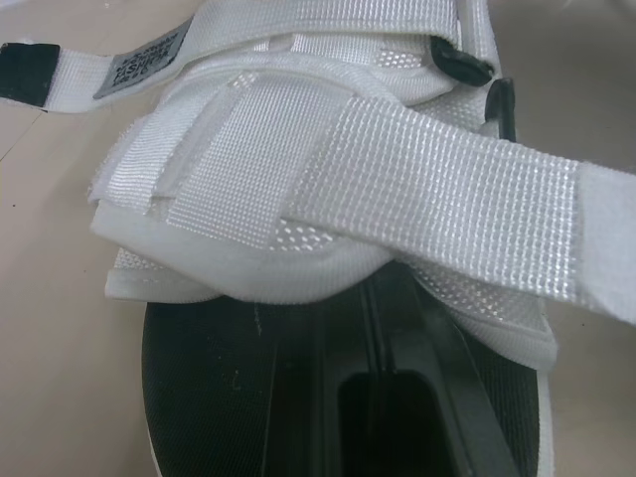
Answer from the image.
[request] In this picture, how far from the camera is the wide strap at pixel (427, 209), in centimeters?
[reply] Depth: 5.9 centimeters.
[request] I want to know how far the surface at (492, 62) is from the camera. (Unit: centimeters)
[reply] I'd estimate 7.2 centimeters.
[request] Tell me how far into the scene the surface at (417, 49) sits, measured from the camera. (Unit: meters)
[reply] That's 0.072 meters.
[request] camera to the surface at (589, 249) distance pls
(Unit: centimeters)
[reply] 5.4 centimeters, roughly.
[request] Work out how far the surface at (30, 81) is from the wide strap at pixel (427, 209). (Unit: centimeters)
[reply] My estimate is 12.5 centimeters.
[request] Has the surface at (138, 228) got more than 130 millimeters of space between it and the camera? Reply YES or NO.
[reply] NO.
